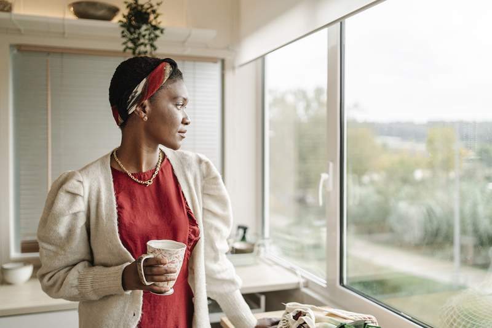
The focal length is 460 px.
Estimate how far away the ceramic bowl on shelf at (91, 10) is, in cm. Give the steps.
Opposite edges: (68, 7), (119, 11)
Real size ≈ 27.4 cm
Size in the image = √((119 − 68)² + (11 − 7)²) = 51 px
Distance = focal length × real size ÷ size in the image = 460 × 27.4 ÷ 51 = 247.1 cm
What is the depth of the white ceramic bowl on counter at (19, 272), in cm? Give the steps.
Opposite edges: (1, 273), (32, 273)
Real size ≈ 15.3 cm
Size in the image = 32 − 1 = 31 px
Distance = focal length × real size ÷ size in the image = 460 × 15.3 ÷ 31 = 227.0 cm
